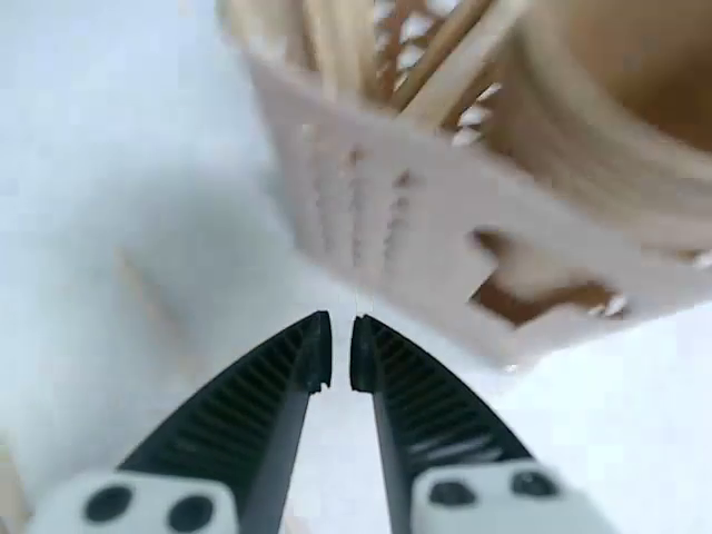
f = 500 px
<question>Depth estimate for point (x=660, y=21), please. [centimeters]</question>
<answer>12.7</answer>
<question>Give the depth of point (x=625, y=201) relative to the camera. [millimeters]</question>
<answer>100</answer>
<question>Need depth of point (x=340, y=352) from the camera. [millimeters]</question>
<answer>259</answer>
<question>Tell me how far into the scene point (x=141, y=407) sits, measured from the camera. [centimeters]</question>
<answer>24.5</answer>
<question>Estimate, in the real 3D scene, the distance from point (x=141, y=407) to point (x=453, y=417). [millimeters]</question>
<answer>200</answer>
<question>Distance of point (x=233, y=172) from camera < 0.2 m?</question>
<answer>no</answer>
